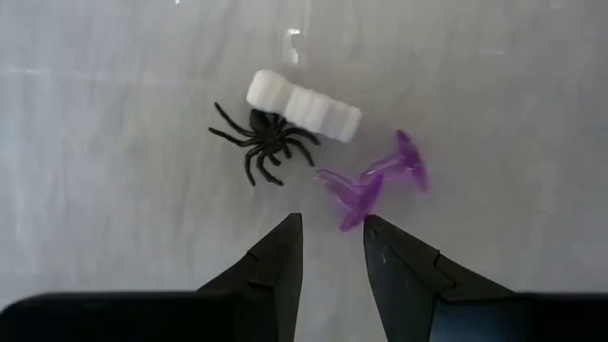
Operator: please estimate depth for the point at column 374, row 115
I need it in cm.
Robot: ~11.0cm
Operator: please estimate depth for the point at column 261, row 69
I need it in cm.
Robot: ~10.0cm
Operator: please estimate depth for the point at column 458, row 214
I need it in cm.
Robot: ~12.4cm
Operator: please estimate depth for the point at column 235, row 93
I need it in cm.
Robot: ~10.1cm
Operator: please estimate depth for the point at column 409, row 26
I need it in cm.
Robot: ~10.4cm
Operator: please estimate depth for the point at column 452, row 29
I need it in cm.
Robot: ~10.7cm
